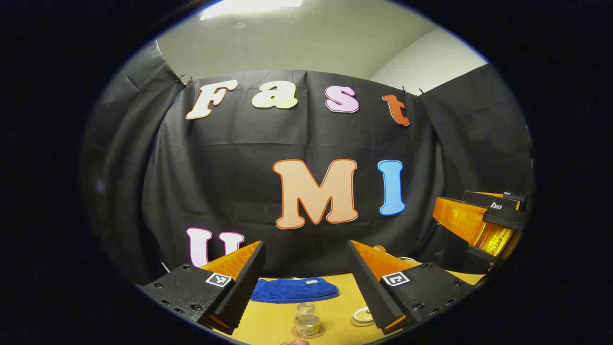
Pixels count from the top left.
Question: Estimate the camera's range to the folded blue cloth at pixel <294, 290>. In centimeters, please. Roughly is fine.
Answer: 41

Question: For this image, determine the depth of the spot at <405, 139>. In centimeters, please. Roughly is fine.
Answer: 65

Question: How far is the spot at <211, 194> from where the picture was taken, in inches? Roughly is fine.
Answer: 21

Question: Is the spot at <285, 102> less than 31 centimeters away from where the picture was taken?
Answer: no

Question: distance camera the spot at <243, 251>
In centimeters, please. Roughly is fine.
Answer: 11

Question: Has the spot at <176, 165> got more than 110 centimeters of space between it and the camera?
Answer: no

